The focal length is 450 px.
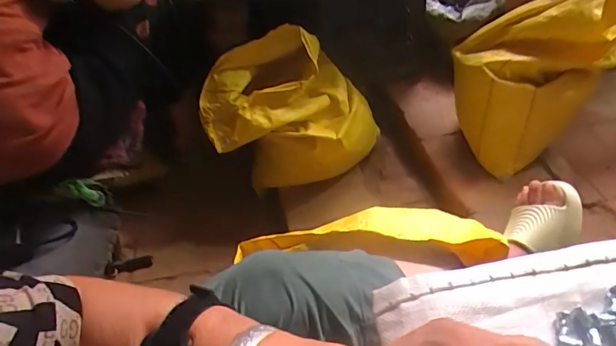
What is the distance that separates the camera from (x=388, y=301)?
12.88 inches

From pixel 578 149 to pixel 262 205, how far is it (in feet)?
2.495

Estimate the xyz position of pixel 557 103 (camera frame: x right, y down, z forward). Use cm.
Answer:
(53.1, -14.7, 95.8)

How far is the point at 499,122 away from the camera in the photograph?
1.014 meters

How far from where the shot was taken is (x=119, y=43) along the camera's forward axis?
929mm

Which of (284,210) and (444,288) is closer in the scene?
(444,288)

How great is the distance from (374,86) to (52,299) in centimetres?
113.1

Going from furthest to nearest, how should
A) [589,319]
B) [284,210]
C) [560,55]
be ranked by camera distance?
[284,210], [560,55], [589,319]

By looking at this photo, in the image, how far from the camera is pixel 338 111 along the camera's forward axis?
99.6 cm

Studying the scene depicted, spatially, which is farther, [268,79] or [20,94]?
[268,79]

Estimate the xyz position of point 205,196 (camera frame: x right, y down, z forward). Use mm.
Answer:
(-275, 64, 1207)

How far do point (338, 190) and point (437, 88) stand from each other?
0.444 meters

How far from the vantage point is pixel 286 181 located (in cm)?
110.1

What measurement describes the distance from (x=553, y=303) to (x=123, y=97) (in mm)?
851

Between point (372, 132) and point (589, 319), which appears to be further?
point (372, 132)

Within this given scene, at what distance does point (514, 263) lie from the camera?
33.2cm

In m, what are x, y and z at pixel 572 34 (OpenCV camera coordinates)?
(0.536, -0.281, 0.913)

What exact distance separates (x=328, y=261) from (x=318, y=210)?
608mm

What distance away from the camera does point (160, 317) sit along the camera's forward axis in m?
0.297

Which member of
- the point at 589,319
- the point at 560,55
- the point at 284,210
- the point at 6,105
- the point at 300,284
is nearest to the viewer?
the point at 589,319

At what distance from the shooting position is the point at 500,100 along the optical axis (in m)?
0.992

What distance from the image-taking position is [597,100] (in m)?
1.367

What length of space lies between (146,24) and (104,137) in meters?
0.261
